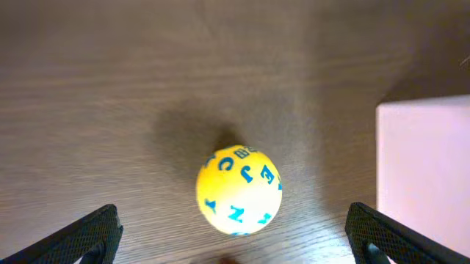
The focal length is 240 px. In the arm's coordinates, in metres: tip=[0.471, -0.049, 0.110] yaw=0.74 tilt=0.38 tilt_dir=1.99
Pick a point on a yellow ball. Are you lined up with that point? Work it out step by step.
Yellow ball: pixel (239, 186)
Spot straight below the gripper: (221, 172)
Offset right in the image ~ 0.010 m
Offset up in the image ~ -0.008 m
Image right, in the arm's axes = (cos(yaw), sin(yaw)) = (cos(0.74), sin(0.74)) = (0.738, 0.674)
Image up, in the arm's axes = (-sin(yaw), cos(yaw)) = (-0.674, 0.738)
Move = offset right * image right + offset up * image up = 0.010 * (0.738, 0.674) + (-0.008) * (-0.674, 0.738) = (0.013, 0.001) m
Goal = tip + move = (0.471, -0.049) + (0.013, 0.001) = (0.484, -0.048) m
Distance to move = sqrt(0.013**2 + 0.001**2) = 0.013 m
Lined up (within 0.02 m)? 0.013 < 0.02, so yes
